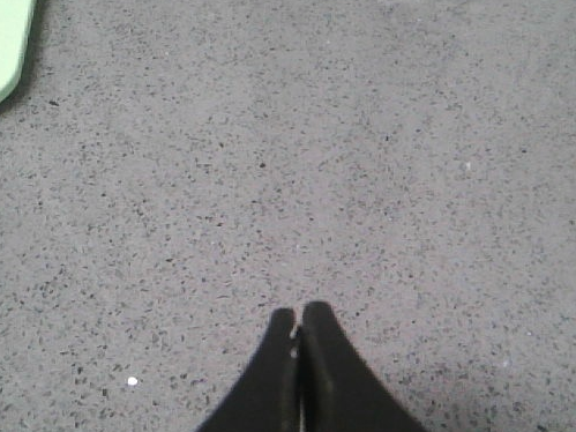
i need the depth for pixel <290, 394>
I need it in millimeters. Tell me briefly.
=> Pixel <290, 394> appears at a camera distance of 83 millimetres.
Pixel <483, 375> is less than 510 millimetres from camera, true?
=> Yes
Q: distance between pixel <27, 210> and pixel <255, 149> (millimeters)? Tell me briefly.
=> Taking depth into account, pixel <27, 210> and pixel <255, 149> are 119 millimetres apart.
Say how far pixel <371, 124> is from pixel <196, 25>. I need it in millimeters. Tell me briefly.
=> Taking depth into account, pixel <371, 124> and pixel <196, 25> are 135 millimetres apart.
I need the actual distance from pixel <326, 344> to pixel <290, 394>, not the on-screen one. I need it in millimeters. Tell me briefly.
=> The estimated distance from pixel <290, 394> to pixel <326, 344> is 15 millimetres.
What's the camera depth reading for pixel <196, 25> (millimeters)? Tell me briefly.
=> Pixel <196, 25> sits 367 millimetres from the camera.
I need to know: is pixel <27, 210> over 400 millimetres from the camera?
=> No
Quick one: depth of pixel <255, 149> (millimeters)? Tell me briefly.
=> From where the picture was taken, pixel <255, 149> is about 311 millimetres away.
